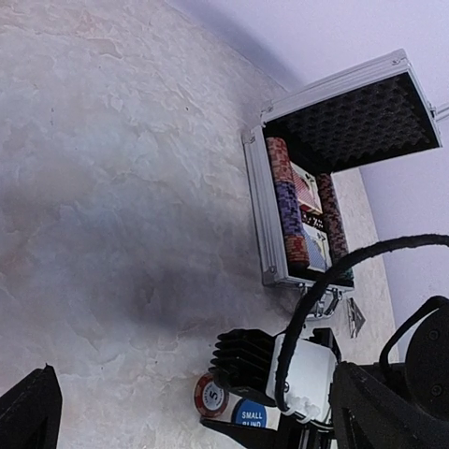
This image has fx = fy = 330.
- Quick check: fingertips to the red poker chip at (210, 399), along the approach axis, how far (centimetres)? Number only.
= 10.2
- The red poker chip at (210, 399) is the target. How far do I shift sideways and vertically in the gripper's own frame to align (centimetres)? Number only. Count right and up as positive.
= (1.7, -16.0)
